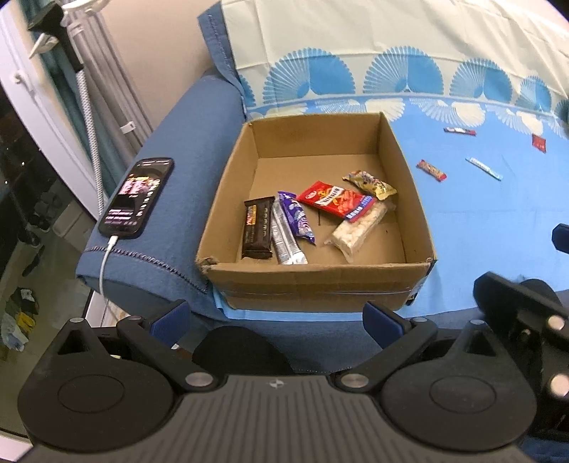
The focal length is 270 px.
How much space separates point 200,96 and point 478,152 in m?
0.735

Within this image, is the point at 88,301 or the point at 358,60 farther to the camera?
the point at 88,301

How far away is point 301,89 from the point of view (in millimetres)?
682

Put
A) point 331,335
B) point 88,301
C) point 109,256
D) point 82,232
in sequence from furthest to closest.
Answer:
1. point 82,232
2. point 88,301
3. point 331,335
4. point 109,256

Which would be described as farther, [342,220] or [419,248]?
[342,220]

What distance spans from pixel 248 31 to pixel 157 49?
0.429 metres

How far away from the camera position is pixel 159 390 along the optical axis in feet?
0.175

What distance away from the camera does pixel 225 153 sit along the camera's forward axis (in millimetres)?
510

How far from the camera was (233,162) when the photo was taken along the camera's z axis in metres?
0.433

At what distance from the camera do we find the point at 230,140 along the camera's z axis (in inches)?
21.65

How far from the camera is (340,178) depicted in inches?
19.57

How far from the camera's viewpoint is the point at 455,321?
0.330m

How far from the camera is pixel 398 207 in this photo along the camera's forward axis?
1.307 ft

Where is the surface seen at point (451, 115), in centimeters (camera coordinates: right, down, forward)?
(51.7, -36.7, 60.5)

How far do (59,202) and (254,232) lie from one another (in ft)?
3.919

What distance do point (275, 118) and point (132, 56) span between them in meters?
0.780

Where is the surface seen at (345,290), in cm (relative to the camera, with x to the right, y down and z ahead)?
(8.1, 6.2, 30.9)
